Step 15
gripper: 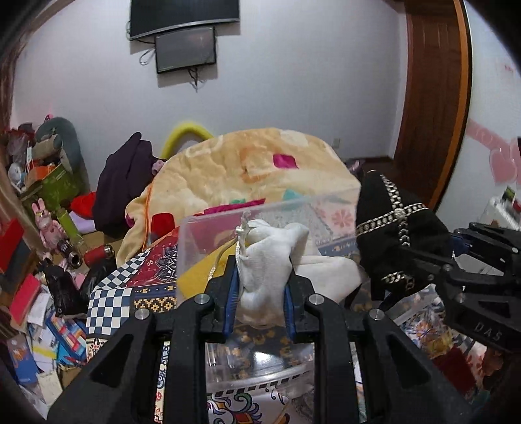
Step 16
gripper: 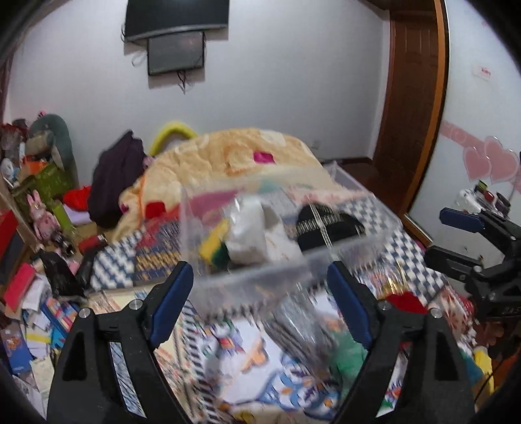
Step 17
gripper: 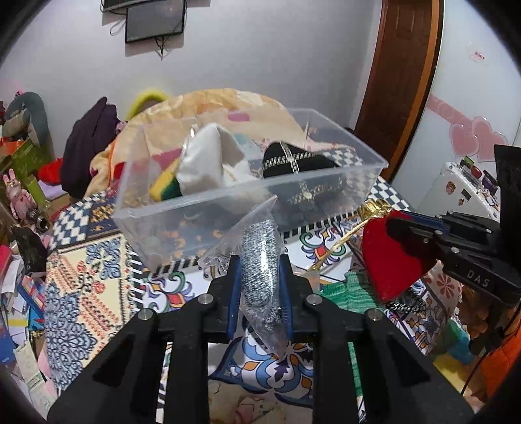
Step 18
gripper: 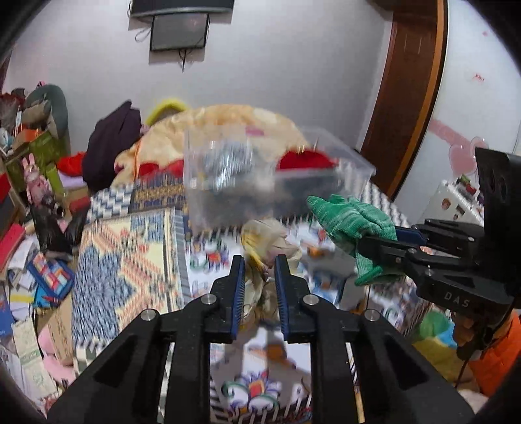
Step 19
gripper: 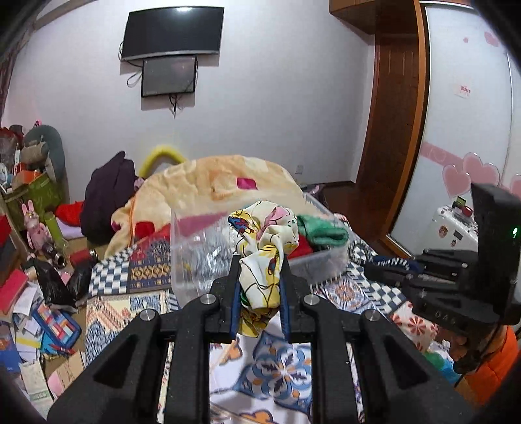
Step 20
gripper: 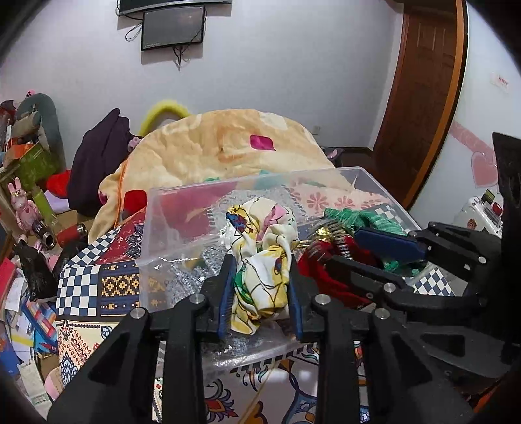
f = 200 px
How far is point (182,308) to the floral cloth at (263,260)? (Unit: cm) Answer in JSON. {"value_cm": 5.0}
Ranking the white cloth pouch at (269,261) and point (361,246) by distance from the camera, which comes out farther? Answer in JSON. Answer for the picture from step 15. {"value": "point (361,246)"}
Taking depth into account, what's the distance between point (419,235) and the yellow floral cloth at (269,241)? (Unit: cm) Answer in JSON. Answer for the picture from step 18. {"value_cm": 13.5}
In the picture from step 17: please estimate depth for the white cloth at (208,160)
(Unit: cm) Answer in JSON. {"value_cm": 16.1}
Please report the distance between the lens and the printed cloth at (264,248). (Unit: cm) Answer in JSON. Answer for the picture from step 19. {"value_cm": 11.9}
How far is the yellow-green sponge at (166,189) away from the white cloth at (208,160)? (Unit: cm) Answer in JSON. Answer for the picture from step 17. {"value_cm": 5.4}
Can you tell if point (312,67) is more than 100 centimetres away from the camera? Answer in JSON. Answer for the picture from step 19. {"value": true}
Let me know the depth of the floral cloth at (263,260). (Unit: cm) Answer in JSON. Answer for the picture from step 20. {"value_cm": 10.6}
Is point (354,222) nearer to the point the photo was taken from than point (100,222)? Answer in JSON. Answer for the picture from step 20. {"value": true}
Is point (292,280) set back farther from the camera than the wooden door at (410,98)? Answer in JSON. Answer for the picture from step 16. {"value": false}
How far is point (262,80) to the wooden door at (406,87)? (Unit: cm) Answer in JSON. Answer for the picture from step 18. {"value_cm": 152.2}
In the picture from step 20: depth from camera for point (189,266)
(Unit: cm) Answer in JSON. {"value_cm": 12.4}
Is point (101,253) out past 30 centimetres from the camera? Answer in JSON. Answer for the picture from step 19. {"value": true}
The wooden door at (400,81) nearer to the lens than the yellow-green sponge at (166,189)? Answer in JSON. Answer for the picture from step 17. {"value": false}
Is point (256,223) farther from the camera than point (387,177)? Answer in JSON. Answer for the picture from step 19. {"value": false}
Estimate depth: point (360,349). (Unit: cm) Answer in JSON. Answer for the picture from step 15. {"value_cm": 5.8}
